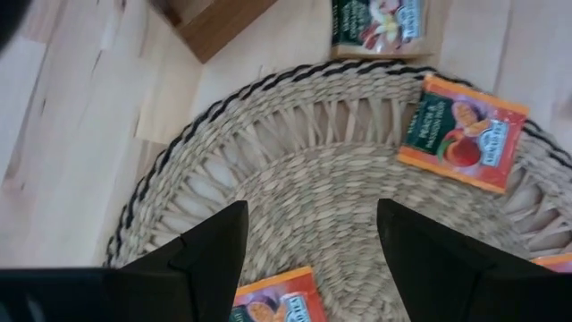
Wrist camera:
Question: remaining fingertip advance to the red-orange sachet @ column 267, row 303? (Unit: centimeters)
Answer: 5.7 centimeters.

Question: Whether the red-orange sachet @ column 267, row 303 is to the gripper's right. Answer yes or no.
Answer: No.

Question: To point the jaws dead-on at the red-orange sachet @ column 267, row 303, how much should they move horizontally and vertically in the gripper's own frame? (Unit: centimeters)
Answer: 2.4 centimeters to the left, then 10.2 centimeters down.

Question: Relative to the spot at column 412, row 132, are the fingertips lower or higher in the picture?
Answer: Lower.

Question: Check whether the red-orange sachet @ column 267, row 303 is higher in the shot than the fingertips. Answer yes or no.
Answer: No.

